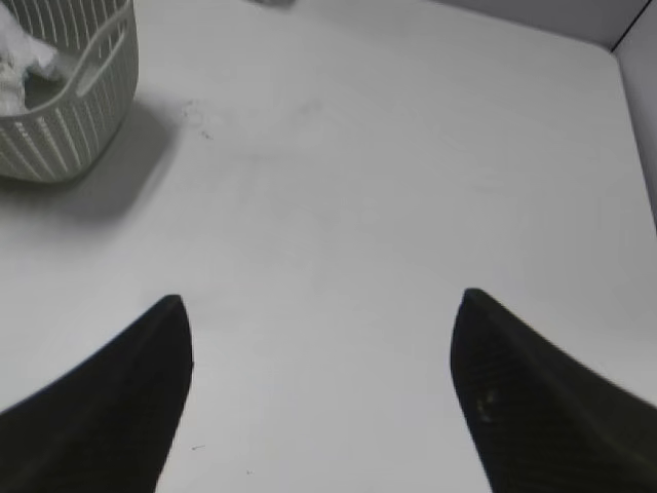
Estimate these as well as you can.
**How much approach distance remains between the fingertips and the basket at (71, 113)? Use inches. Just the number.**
9.6

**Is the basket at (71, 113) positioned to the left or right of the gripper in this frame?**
left

